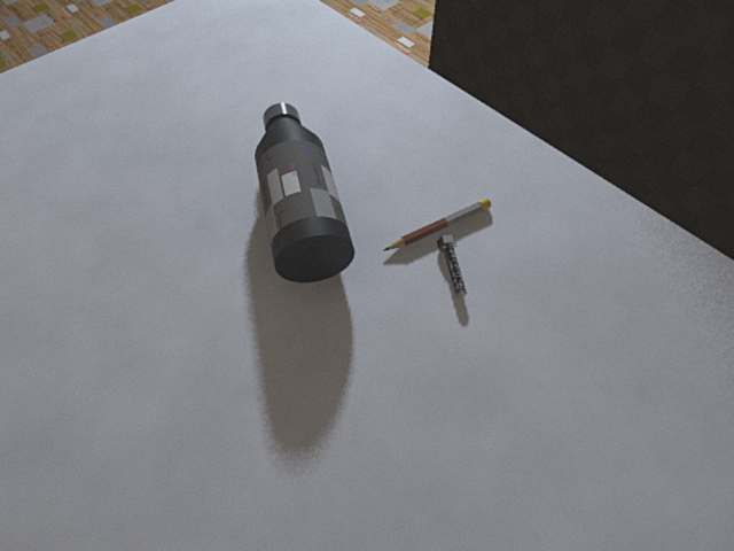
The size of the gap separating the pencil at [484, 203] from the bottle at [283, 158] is 28 mm.
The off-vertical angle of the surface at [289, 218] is 68°.
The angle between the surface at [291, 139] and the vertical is 83°.
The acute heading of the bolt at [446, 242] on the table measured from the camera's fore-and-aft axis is 7°.
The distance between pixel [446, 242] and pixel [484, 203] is 51 mm.
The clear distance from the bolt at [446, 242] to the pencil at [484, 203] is 8 mm.
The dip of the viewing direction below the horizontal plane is 59°.
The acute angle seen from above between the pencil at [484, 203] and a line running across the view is 28°.
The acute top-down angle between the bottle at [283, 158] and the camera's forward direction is 13°.
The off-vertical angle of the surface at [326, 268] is 0°.
